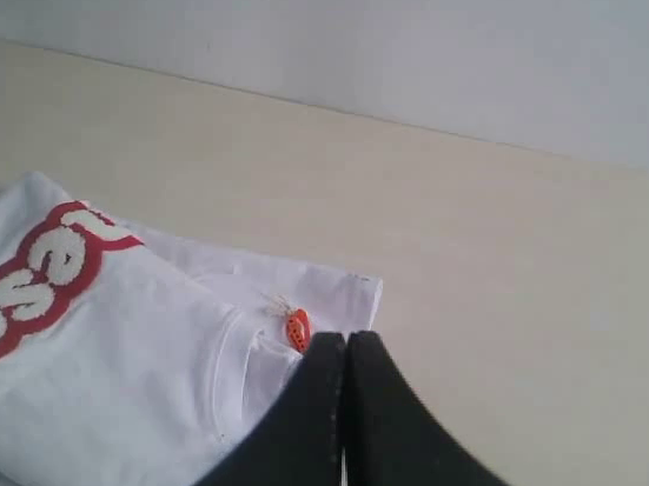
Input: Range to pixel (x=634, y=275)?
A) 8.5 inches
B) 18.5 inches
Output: B
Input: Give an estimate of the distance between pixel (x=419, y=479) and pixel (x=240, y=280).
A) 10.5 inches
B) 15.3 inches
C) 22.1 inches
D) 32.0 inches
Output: B
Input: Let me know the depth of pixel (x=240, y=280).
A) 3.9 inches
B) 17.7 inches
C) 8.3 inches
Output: B
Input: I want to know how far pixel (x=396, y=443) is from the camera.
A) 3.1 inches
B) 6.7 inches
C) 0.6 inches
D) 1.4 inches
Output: A
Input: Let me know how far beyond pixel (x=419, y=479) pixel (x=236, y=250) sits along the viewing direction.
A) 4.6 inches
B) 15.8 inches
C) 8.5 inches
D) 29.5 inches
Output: B
